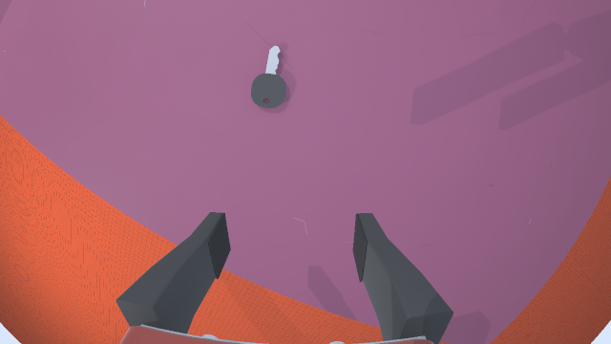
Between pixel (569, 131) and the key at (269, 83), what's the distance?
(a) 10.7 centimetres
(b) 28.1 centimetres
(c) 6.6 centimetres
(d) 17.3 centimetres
(b) 28.1 centimetres

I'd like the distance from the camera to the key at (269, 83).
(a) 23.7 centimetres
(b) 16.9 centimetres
(b) 16.9 centimetres

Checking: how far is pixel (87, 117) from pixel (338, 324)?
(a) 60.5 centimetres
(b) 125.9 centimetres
(b) 125.9 centimetres

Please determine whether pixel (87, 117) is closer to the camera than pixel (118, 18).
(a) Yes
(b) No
(b) No

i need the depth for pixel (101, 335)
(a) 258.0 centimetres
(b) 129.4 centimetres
(b) 129.4 centimetres

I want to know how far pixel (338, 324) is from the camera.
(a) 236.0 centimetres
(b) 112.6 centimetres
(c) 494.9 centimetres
(b) 112.6 centimetres

